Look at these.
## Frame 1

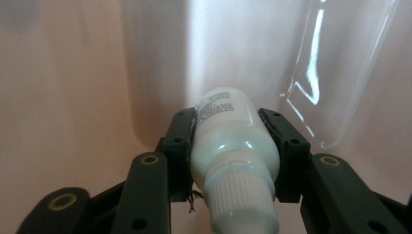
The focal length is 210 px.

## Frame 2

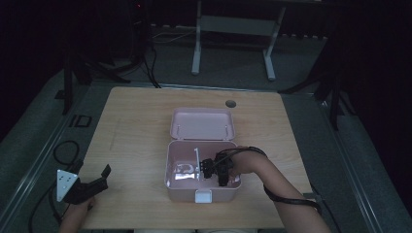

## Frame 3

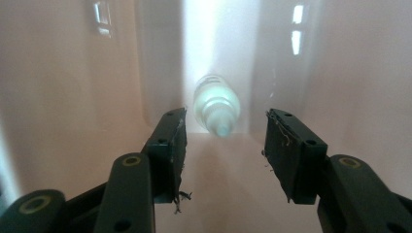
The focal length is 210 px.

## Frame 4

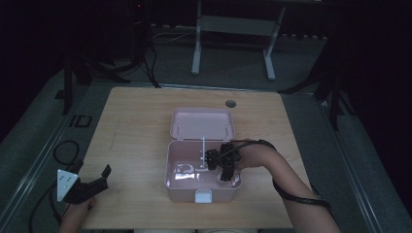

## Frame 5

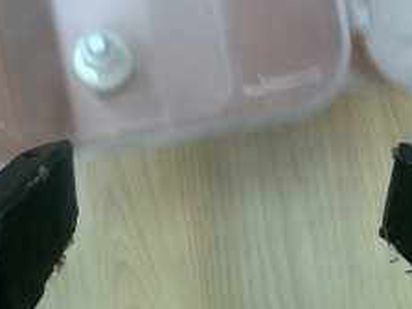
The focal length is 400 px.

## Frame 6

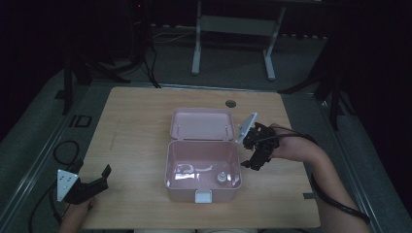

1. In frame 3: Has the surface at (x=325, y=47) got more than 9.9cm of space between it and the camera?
Yes.
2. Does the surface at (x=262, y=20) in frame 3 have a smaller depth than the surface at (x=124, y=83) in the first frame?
No.
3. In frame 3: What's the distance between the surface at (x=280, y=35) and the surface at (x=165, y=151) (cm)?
14.2cm.
